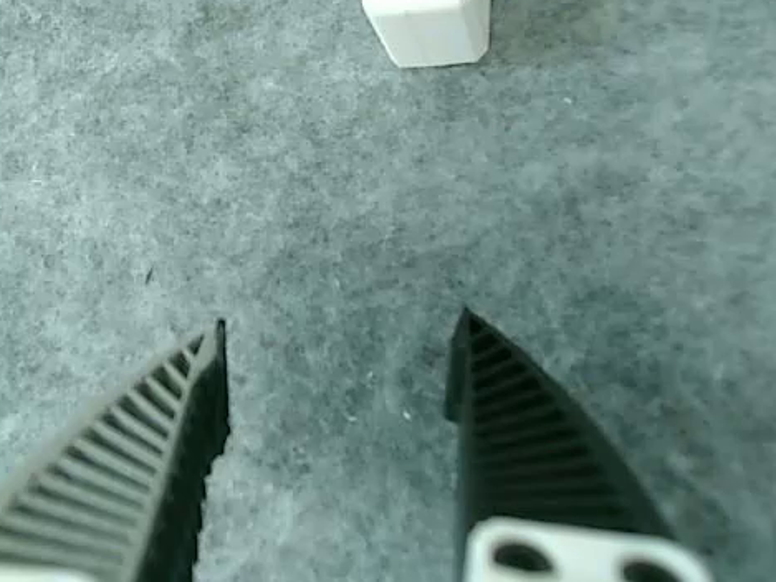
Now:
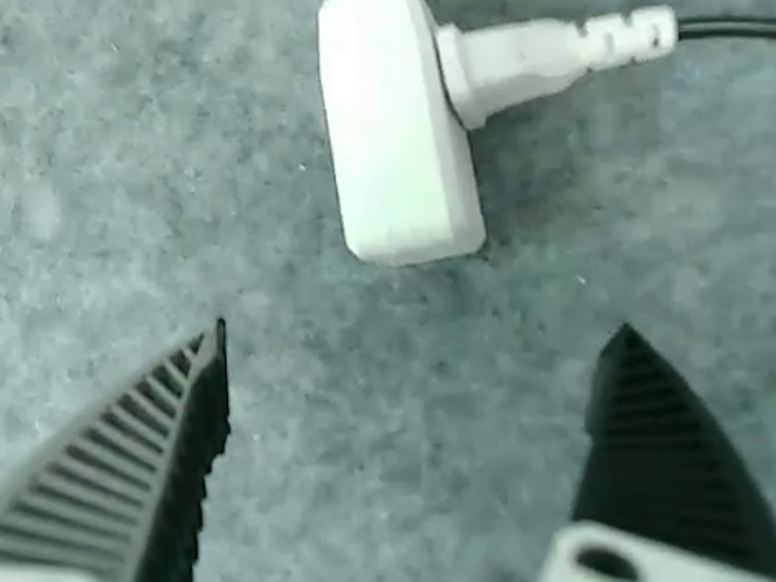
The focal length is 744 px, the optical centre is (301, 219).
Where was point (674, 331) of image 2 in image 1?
[644, 157]
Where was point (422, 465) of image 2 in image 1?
[384, 251]
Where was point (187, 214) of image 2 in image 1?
[220, 4]
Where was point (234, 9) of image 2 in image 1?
out of view
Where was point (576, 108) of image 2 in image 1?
out of view
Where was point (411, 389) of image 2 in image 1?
[389, 182]
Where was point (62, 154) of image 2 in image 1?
out of view
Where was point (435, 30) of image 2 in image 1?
out of view
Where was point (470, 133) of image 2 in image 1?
out of view
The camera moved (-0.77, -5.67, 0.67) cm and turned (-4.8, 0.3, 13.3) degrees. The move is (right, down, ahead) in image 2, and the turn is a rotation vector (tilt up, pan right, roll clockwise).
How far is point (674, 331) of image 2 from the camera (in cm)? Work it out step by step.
Match in image 1: (644, 157)
Lens distortion: small
Without the rotation = (644, 157) rotated by (4.8, -0.3, -13.3) degrees = (613, 16)
Shift in y = 16 - 331 = -315 px
Pixels from centre = 16 - 219 = -203 px
Depth = (focal length · move down - pixels from centre · move ahead) / shift = (744 · (-5.67) - (-203) · 0.67) / (-315) = (-4218.48 - (-136.01)) / (-315) = -4082.47 / (-315) = 13.0 cm
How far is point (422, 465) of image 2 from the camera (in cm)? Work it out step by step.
Match in image 1: (384, 251)
Lens distortion: small
Without the rotation = (384, 251) rotated by (4.8, -0.3, -13.3) degrees = (378, 170)
Shift in y = 170 - 465 = -295 px
Pixels from centre = 170 - 219 = -49 px
Depth = (focal length · move down - pixels from centre · move ahead) / shift = (744 · (-5.67) - (-49) · 0.67) / (-295) = (-4218.48 - (-32.83)) / (-295) = -4185.65 / (-295) = 14.2 cm
